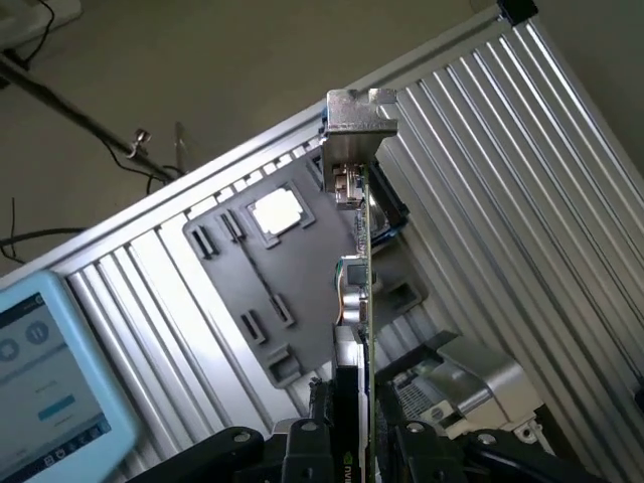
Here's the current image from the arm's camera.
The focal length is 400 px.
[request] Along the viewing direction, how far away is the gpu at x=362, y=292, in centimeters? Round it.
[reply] It's roughly 14 centimeters from the lens.
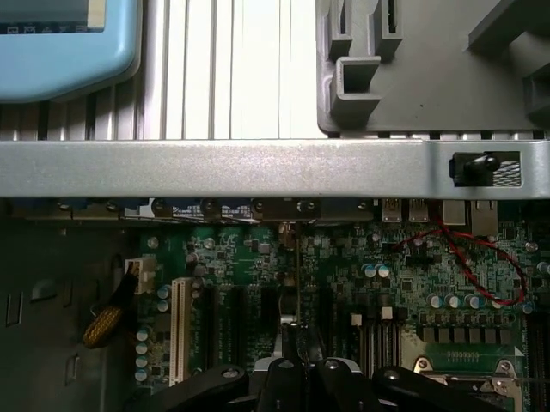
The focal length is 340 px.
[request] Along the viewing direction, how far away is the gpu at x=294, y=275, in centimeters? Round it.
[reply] It's roughly 24 centimeters from the lens.
